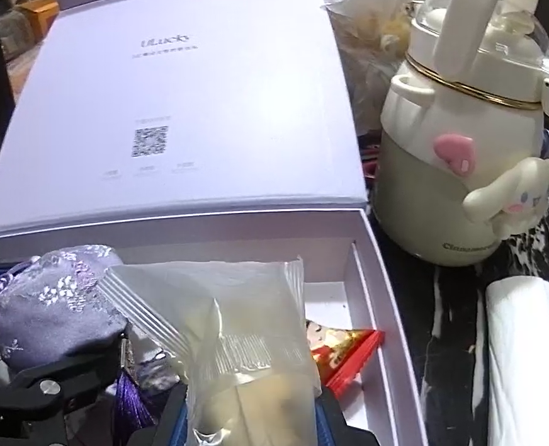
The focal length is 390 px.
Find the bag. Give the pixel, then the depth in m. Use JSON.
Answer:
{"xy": [241, 368], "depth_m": 0.098}

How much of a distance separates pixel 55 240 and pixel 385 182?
7.51 inches

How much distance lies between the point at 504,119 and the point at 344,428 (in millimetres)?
158

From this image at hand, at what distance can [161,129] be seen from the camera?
0.681 ft

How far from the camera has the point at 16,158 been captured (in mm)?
206

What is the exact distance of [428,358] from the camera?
0.188 m

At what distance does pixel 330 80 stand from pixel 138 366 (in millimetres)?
185

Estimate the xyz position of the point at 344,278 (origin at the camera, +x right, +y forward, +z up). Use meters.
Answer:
(0.040, 0.219, -0.031)

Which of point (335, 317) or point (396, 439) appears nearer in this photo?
point (396, 439)

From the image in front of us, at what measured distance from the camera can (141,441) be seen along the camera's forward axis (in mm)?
76

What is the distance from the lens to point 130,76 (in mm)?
226

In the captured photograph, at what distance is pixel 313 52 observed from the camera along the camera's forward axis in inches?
9.08

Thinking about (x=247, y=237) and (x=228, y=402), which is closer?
(x=228, y=402)

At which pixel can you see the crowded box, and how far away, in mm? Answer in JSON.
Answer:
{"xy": [392, 368], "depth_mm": 140}

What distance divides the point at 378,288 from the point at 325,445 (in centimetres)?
9.1

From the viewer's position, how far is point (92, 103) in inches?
8.61

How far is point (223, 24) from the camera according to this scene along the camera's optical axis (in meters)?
0.244

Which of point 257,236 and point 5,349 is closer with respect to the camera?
point 5,349

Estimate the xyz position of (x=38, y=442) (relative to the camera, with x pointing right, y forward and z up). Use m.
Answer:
(-0.064, 0.077, -0.056)
